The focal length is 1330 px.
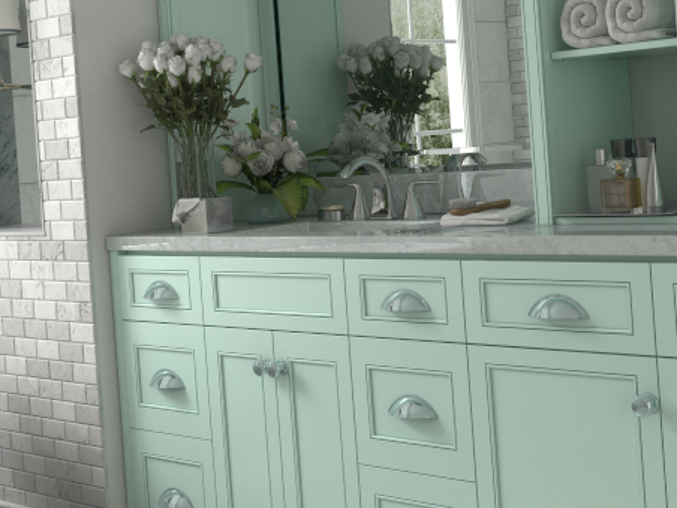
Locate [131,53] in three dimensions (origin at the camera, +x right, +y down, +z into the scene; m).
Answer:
(-0.70, -0.67, 4.41)

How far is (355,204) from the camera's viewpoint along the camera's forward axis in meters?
4.27

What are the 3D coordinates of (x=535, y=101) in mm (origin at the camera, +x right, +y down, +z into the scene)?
(519, -403, 3481)

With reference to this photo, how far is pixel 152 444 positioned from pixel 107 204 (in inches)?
30.9

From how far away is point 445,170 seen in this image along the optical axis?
4.25 metres

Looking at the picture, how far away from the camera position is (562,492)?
323 centimetres

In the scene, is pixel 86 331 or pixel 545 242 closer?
pixel 545 242

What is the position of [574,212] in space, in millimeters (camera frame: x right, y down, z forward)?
(627, -113, 3535)

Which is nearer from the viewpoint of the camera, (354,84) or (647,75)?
(647,75)

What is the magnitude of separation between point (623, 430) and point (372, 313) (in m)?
0.79

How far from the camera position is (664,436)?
302 cm

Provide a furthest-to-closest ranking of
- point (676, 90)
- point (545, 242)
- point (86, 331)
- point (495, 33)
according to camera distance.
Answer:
point (86, 331), point (495, 33), point (676, 90), point (545, 242)

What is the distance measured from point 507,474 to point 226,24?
80.5 inches

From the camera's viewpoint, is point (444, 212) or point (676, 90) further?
point (444, 212)

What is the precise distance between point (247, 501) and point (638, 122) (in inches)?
62.9

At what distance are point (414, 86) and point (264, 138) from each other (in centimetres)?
53

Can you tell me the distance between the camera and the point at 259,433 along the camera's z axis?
3.95 metres

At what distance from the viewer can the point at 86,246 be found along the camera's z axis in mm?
4302

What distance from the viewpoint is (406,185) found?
437 centimetres

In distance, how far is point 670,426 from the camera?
3.00 meters

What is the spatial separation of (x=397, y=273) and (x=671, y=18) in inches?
37.8

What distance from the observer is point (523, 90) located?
4.03 meters

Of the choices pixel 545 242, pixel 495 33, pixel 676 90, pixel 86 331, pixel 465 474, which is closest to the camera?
pixel 545 242
